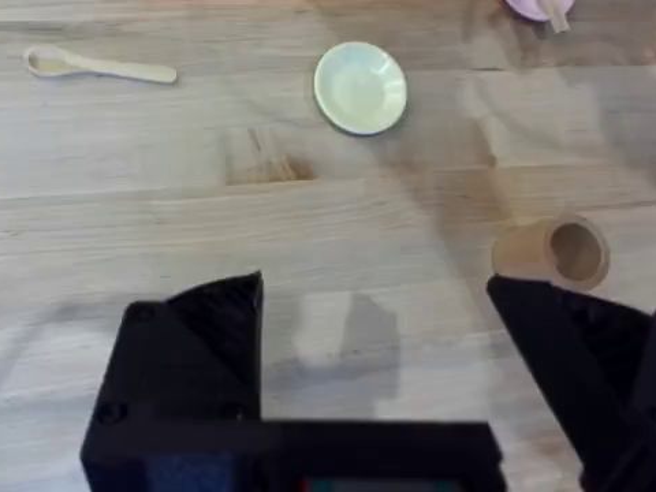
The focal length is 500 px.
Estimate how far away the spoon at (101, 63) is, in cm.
36.6
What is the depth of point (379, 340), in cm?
39.1
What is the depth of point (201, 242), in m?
0.376
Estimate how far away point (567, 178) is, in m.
0.444
